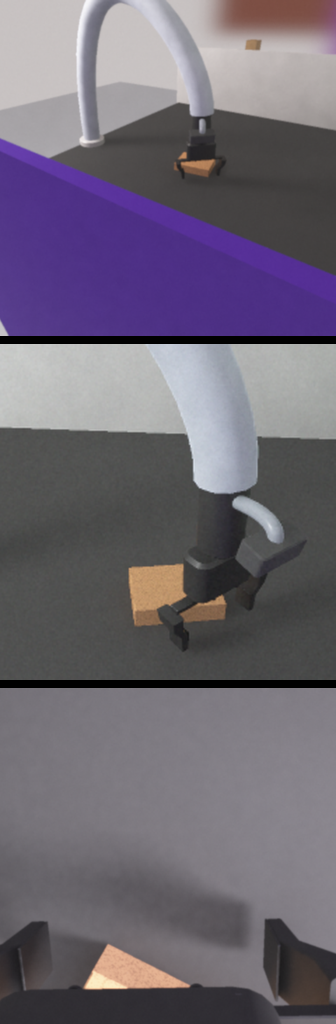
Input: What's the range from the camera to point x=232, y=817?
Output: roughly 15.4 cm
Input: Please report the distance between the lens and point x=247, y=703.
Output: roughly 14.2 cm
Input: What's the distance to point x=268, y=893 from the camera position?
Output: roughly 16.0 cm
